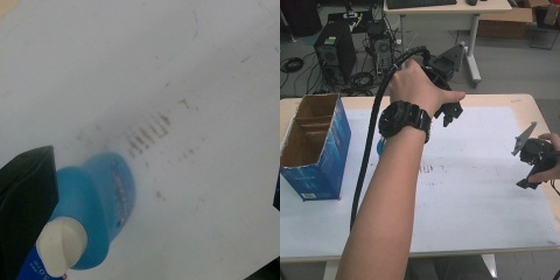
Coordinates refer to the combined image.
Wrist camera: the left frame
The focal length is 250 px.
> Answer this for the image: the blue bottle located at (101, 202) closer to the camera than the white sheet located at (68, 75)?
Yes.
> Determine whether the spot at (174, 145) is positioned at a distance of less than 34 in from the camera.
Yes.
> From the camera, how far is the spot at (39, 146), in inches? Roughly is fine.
I'd estimate 15 in.
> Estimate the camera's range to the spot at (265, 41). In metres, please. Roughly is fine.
It's about 0.33 m away.
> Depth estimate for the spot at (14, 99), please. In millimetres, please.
371 mm, roughly.
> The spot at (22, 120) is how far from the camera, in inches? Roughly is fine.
Roughly 15 in from the viewpoint.
